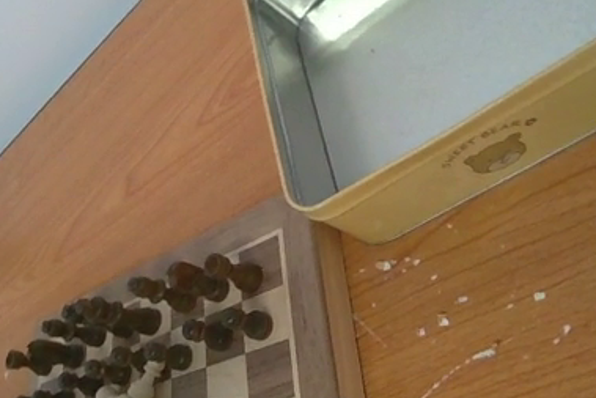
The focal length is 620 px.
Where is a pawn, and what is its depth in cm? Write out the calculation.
Pixel: (255, 324)
Edge pixels: (227, 310), (270, 331)
Size in the image = sqrt((270 - 227)^2 + (331 - 310)^2) = 48 px
Physical size ≈ 2.6 cm
Distance = focal length * physical size / size in the image = 620 * 2.6 / 48 = 33.6 cm
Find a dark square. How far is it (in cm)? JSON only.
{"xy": [269, 365], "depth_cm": 31.6}
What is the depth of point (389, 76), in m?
0.351
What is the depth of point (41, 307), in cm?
55.2
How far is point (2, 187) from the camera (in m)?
0.695
